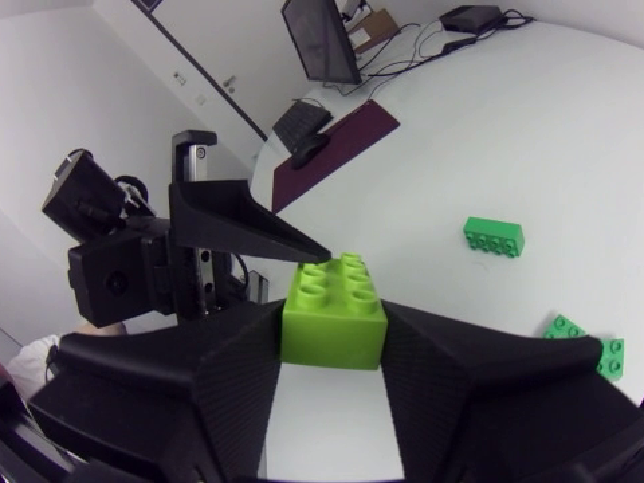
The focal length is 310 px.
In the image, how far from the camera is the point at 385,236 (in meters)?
0.420

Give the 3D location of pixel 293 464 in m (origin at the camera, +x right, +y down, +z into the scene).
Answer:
(-0.036, 0.255, 0.279)

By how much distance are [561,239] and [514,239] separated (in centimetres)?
6.0

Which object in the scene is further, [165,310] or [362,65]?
[362,65]

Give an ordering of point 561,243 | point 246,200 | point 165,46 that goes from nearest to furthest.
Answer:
1. point 246,200
2. point 561,243
3. point 165,46

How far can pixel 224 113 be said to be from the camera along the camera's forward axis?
2.559 meters

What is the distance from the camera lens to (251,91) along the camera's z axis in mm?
2488

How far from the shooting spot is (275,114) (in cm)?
265.4

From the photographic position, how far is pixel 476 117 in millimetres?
445

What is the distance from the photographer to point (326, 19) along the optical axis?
686 mm

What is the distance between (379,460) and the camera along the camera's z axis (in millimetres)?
232

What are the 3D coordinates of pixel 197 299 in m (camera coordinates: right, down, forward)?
(-0.075, 0.036, 0.172)

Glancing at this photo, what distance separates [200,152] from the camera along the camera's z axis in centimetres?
15.7

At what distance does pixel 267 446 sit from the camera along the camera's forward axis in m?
0.315

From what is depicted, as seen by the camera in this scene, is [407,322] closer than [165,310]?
Yes

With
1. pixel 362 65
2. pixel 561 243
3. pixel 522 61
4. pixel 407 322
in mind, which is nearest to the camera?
pixel 407 322

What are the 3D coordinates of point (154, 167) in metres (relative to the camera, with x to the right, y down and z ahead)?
(-1.103, -0.473, 1.750)

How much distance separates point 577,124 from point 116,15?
127.31 inches

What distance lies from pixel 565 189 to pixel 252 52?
271.0 centimetres

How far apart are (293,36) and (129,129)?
4.222 ft

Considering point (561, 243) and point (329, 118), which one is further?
point (329, 118)

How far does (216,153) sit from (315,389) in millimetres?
2607

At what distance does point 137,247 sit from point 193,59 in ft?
9.171
